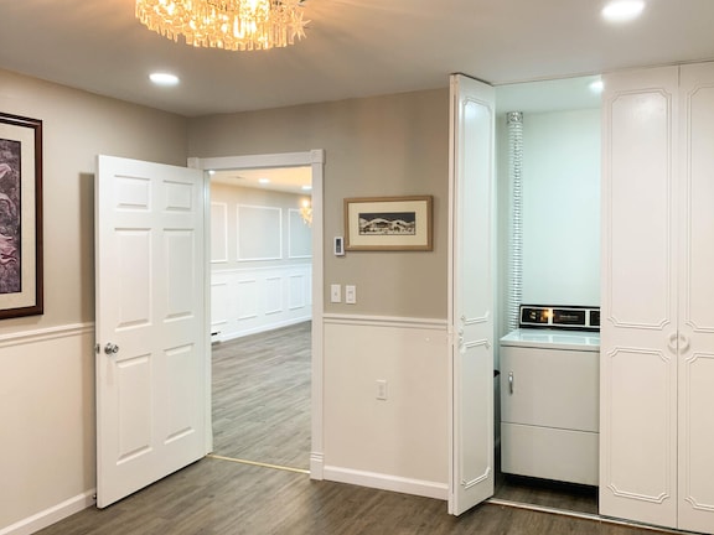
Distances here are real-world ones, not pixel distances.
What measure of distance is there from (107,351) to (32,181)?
1.03 meters

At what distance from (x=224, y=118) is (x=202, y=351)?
1.66 metres

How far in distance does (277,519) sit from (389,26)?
2613 millimetres

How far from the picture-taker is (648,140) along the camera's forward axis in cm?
325

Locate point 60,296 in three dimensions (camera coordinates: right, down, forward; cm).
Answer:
(-167, 16, 348)

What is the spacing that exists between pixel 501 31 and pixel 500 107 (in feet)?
5.10

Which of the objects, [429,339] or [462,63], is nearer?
[462,63]

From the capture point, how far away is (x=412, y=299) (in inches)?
148

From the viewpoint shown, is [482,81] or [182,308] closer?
[482,81]

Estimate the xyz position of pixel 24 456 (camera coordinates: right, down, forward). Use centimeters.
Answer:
(-177, 100, 326)

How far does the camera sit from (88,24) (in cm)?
256

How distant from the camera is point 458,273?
3.35 meters

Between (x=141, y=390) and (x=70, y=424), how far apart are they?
460 millimetres

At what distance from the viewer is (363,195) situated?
390 cm

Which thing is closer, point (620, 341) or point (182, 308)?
point (620, 341)

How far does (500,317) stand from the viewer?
15.0ft

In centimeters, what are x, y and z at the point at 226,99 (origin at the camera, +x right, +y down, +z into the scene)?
(-82, -106, 391)

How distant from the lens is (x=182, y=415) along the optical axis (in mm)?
4194

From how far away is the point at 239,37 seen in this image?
79.6 inches

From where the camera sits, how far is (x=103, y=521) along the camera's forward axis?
3.41m

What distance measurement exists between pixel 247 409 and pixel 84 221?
8.73 feet
